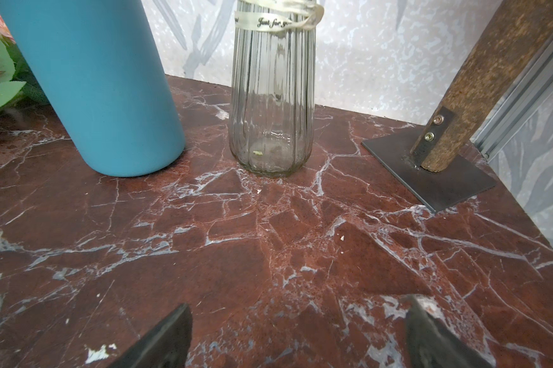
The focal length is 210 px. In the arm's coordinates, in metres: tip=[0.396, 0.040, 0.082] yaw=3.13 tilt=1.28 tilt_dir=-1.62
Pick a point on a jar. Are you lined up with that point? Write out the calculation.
Jar: at (273, 64)
Spot straight below the gripper: (285, 355)
Error right in the image ≈ -0.027 m
Error up in the image ≈ 0.166 m
Image right, in the arm's axes = (cos(yaw), sin(yaw)) = (cos(3.13), sin(3.13)) = (-1.000, 0.012)
Image up, in the arm's axes = (-sin(yaw), cos(yaw)) = (-0.012, -1.000)
Move = error right * image right + error up * image up = -0.027 * (-1.000, 0.012) + 0.166 * (-0.012, -1.000) = (0.025, -0.166) m
Target = tip + move = (0.396, 0.040) + (0.025, -0.166) = (0.421, -0.126) m
Distance to move = sqrt(0.025^2 + (-0.166)^2) = 0.168 m
Lined up (within 0.02 m)? 0.168 >= 0.02, so no
